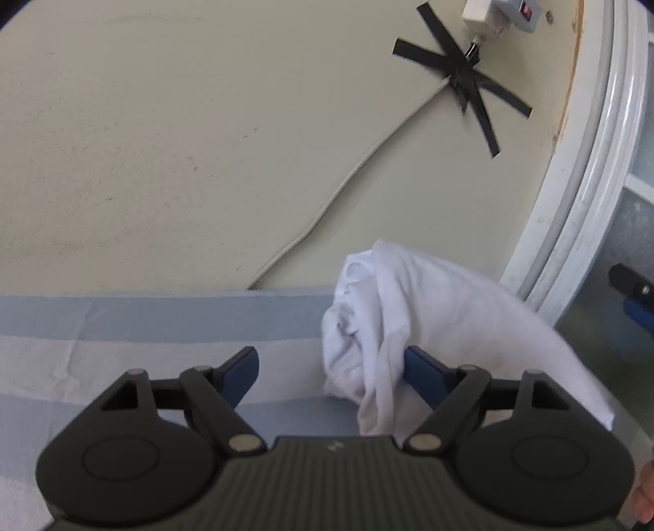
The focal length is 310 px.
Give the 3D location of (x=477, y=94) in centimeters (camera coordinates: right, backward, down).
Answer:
(14.7, -24.1, -19.1)

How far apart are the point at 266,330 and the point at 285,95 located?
0.596ft

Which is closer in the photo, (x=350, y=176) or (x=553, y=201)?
(x=350, y=176)

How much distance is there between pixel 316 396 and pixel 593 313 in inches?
16.83

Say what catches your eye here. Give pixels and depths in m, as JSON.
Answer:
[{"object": "wall", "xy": [204, 143], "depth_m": 0.196}, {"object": "striped bed", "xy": [123, 339], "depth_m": 0.177}]

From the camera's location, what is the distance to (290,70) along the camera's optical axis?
0.615ft

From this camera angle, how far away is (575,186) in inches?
12.75

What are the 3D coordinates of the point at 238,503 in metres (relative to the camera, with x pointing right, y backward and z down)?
(-0.016, -0.041, 0.038)

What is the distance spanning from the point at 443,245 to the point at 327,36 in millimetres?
258

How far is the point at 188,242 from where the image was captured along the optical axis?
0.23m

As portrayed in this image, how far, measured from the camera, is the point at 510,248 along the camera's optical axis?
402mm

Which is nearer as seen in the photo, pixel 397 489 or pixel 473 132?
pixel 397 489

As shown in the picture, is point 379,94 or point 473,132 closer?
point 379,94

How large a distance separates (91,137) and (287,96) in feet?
0.51

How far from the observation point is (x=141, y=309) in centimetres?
21.1

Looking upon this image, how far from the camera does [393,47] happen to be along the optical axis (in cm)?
19.8

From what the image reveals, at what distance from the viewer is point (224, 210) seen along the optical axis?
0.757 ft

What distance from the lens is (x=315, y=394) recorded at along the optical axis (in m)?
0.18
